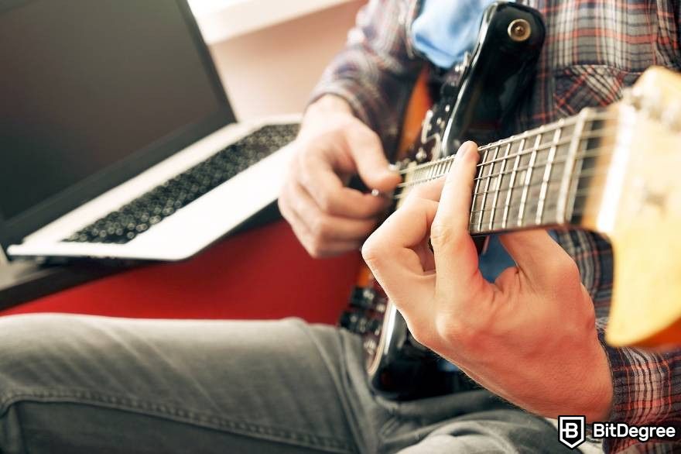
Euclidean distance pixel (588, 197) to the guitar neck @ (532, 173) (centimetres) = 9.2
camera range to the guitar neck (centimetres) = 96.9
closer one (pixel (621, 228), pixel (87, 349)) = pixel (621, 228)
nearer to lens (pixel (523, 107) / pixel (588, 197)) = pixel (588, 197)
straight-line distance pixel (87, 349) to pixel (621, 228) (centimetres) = 88.1
